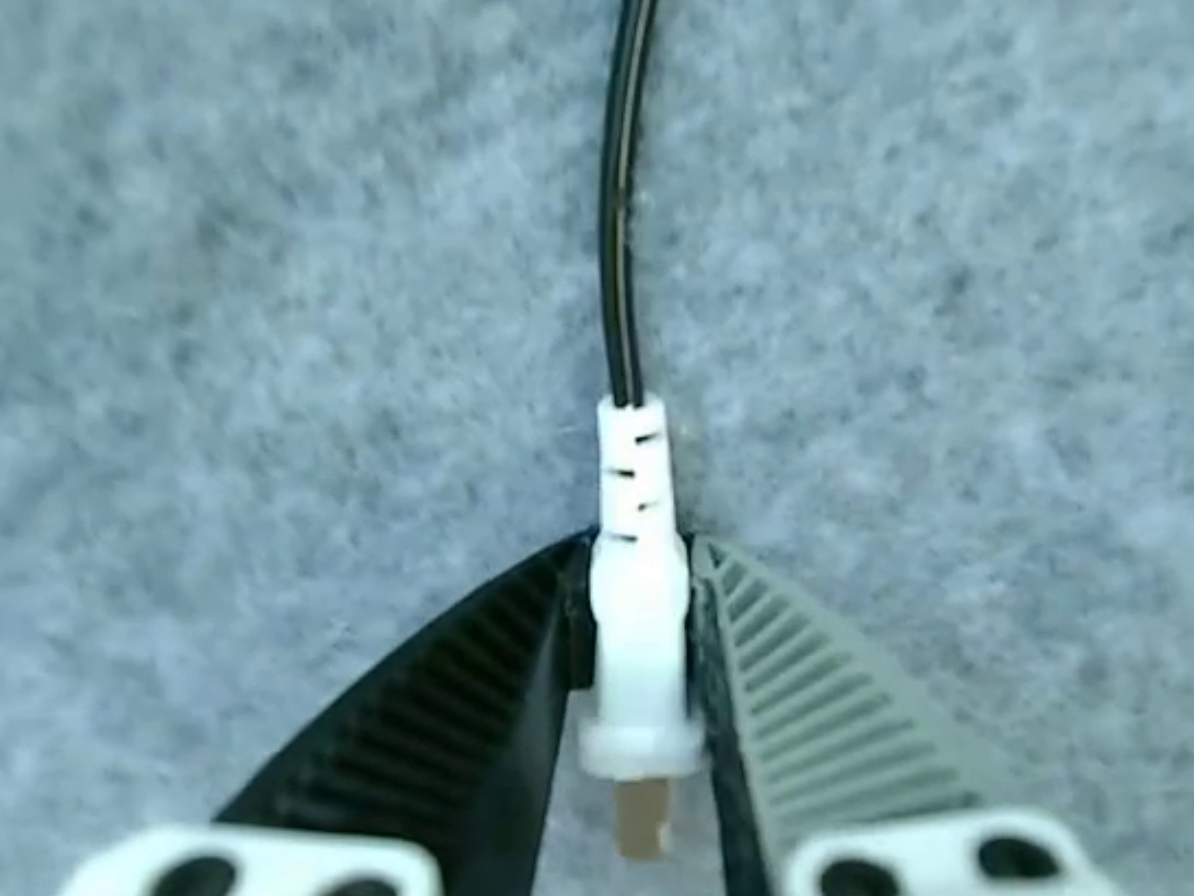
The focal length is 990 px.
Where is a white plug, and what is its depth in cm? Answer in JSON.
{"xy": [644, 735], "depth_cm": 11.0}
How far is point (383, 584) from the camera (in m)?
0.111
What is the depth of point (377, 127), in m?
0.091
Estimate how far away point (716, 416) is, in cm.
10.2
